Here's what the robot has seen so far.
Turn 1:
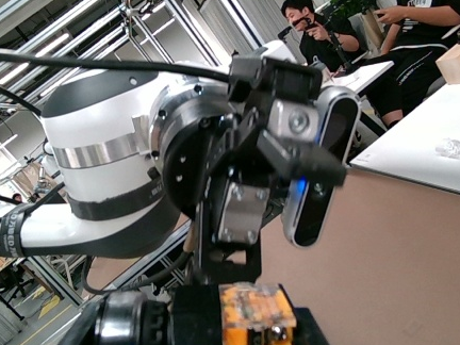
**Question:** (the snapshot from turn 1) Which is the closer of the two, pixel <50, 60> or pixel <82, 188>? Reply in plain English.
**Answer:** Pixel <50, 60> is closer to the camera.

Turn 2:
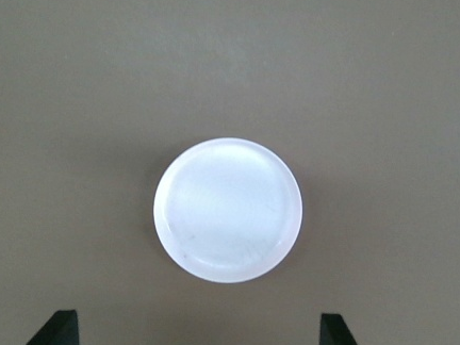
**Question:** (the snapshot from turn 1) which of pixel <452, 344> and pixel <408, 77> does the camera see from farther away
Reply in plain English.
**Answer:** My answer is pixel <408, 77>.

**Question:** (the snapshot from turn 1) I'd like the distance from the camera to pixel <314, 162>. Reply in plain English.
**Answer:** Looks like 16.3 centimetres.

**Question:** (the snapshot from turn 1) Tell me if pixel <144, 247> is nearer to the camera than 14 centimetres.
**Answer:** No

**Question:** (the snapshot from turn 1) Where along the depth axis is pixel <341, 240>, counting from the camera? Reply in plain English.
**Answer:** It's about 100.2 centimetres away.

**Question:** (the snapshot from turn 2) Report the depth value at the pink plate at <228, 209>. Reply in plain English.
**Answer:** About 52.7 centimetres from the camera.

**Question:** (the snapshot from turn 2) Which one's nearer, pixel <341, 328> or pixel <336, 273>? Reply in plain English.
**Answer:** Pixel <341, 328>, it seems.

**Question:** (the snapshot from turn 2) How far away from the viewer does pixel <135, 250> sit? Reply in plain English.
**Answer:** The depth is 53.8 centimetres.

